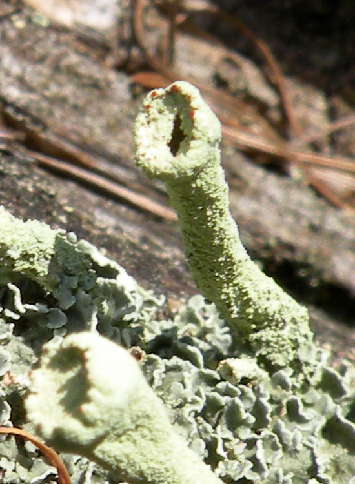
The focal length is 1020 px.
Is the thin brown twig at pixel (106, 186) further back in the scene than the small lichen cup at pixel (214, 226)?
Yes.
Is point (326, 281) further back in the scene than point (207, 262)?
Yes.
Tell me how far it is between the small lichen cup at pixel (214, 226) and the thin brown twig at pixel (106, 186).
2.3 cm.
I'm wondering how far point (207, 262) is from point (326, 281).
2.8 cm.
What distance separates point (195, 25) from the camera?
9.2 cm.
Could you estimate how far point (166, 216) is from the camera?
7.3 cm.
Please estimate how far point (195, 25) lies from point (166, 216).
2.7 cm.
